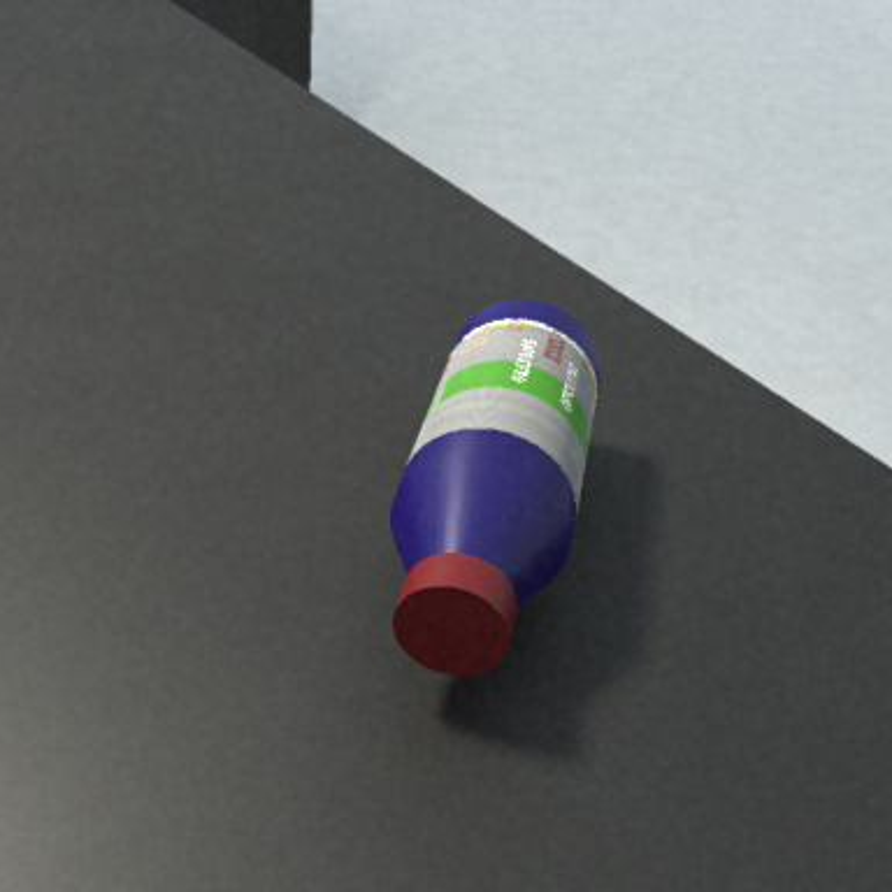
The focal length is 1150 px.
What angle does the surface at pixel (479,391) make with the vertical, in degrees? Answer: 70 deg
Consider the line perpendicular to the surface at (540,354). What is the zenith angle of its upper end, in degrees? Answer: 13 deg
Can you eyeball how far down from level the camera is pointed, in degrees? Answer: 35 deg
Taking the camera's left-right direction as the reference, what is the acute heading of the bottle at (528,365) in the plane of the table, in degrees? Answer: 79 deg
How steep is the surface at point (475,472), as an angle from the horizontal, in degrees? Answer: 26 deg
